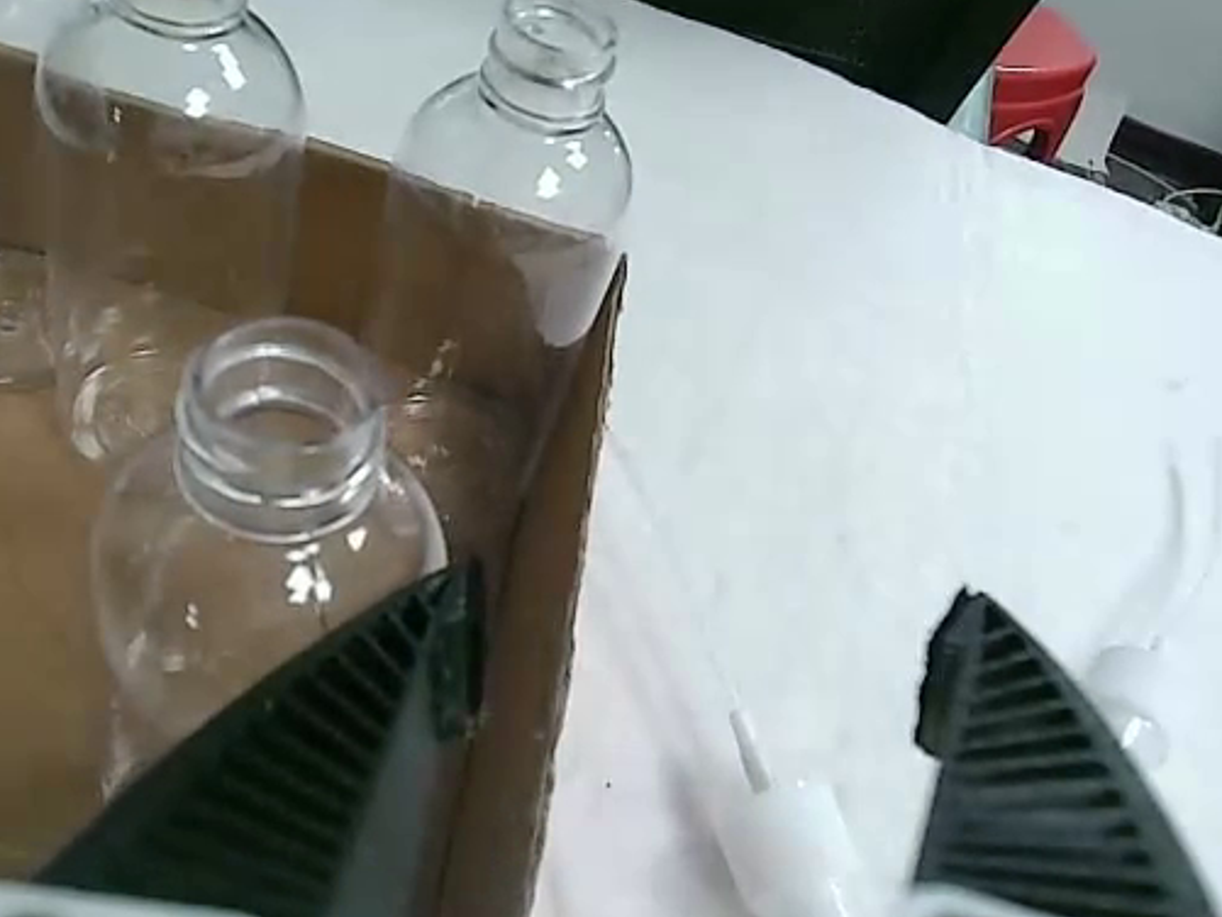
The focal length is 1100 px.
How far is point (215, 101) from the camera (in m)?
0.17
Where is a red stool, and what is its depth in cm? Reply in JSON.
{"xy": [1047, 64], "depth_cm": 121.0}
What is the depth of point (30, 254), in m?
0.24
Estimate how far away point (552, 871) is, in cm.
19.8
